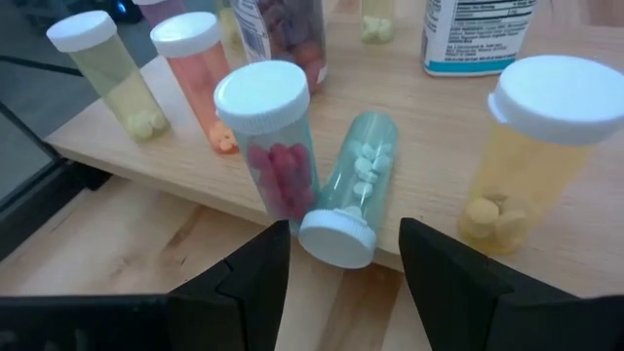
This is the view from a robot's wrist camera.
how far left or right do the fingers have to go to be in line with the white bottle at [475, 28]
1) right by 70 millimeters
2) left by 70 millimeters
1

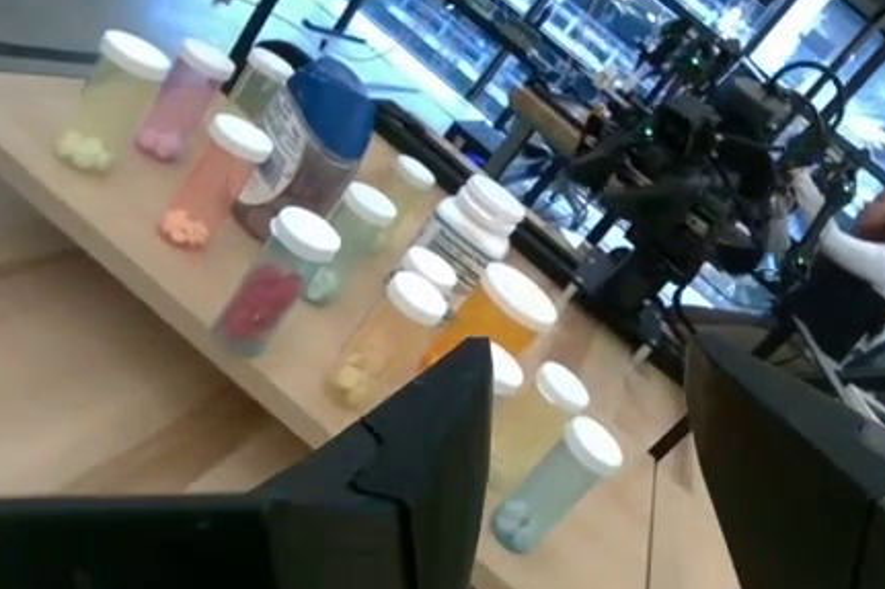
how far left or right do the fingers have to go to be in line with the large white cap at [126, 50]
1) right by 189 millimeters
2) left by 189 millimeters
2

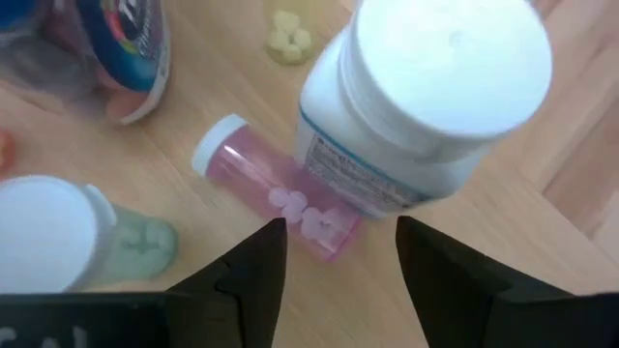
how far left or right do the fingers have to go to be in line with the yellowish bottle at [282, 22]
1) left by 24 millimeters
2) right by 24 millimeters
1

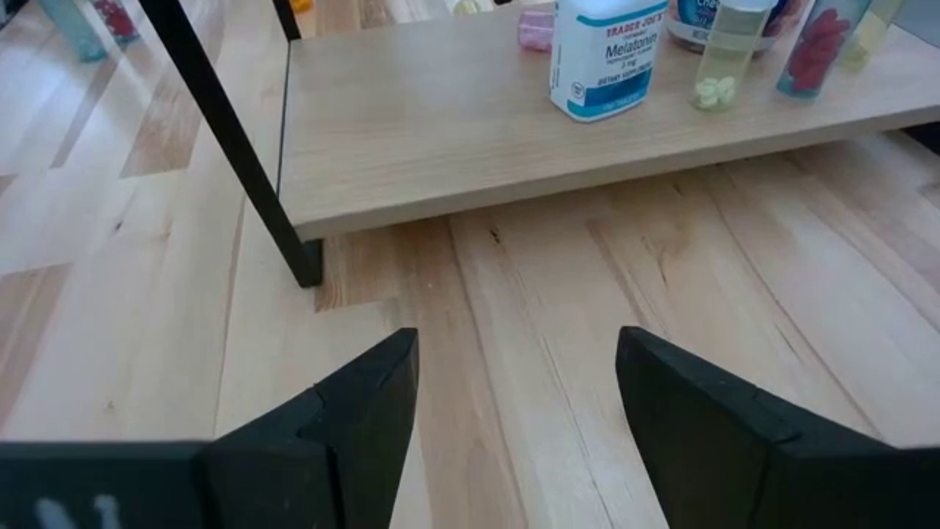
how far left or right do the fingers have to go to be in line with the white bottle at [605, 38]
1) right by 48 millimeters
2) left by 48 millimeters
1

